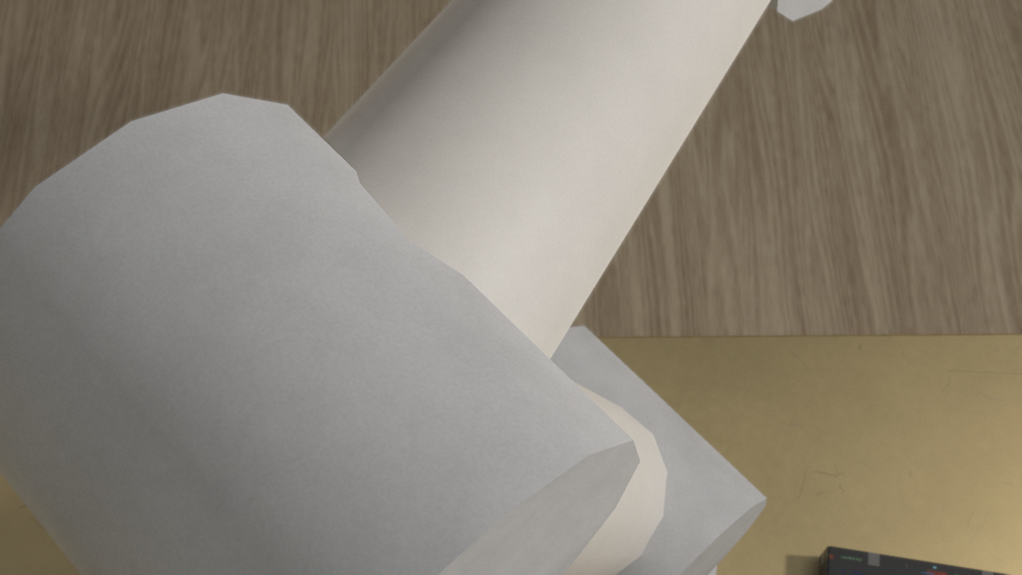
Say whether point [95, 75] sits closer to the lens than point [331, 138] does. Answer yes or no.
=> No
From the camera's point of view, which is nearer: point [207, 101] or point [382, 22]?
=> point [207, 101]
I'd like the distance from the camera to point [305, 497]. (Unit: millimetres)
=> 222
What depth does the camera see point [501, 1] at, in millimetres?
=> 333
